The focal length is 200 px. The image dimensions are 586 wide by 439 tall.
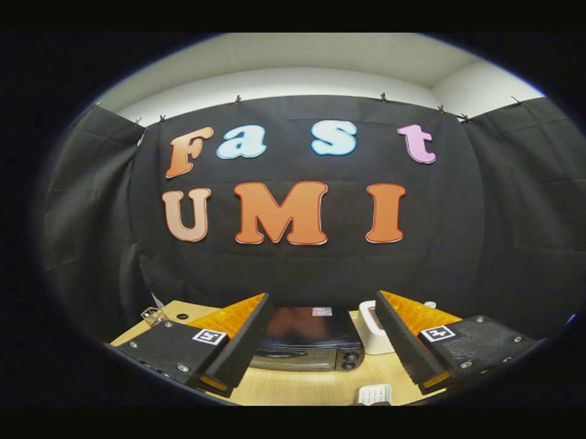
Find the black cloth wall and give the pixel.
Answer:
[508, 244]

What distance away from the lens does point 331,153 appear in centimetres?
80.3

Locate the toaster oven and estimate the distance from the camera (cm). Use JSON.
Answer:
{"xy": [311, 347], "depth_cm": 33.2}

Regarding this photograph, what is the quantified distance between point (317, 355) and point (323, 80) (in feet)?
4.837

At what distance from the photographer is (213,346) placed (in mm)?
66

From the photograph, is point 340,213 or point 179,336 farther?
point 340,213

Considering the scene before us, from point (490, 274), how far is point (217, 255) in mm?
1385

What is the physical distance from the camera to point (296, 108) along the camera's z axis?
2.710 ft

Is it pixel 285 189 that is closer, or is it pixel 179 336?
pixel 179 336

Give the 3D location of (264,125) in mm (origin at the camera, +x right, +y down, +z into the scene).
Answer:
(-150, -508, 841)

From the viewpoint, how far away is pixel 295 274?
2.667 feet

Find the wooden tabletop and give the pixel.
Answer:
[300, 387]

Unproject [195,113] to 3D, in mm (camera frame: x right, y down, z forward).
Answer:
(-604, -710, 910)

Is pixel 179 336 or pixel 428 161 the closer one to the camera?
pixel 179 336

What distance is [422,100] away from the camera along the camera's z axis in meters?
0.859

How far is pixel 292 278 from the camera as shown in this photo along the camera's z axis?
815 mm

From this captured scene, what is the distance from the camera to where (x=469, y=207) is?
704 millimetres

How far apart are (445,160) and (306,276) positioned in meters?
0.933

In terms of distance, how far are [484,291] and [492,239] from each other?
0.333m

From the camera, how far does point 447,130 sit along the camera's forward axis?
740 millimetres
